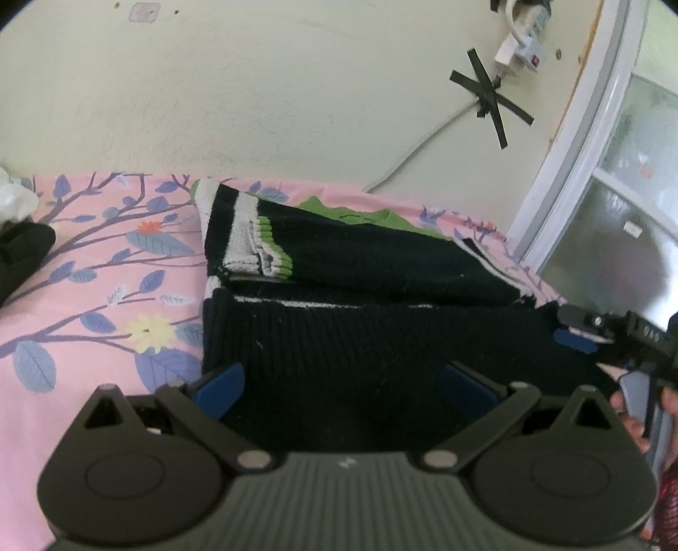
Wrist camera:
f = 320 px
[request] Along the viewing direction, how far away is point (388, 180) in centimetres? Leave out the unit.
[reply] 44.9
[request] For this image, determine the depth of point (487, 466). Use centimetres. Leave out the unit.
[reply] 5.3
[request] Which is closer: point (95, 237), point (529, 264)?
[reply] point (95, 237)
